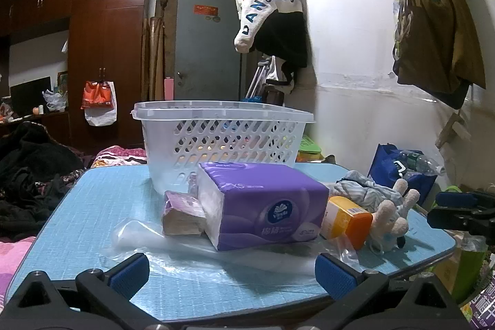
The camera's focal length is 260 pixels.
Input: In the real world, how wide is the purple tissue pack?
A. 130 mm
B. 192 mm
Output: A
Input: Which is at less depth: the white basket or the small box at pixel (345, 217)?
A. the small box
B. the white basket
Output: A
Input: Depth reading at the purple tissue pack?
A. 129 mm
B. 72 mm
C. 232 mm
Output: C
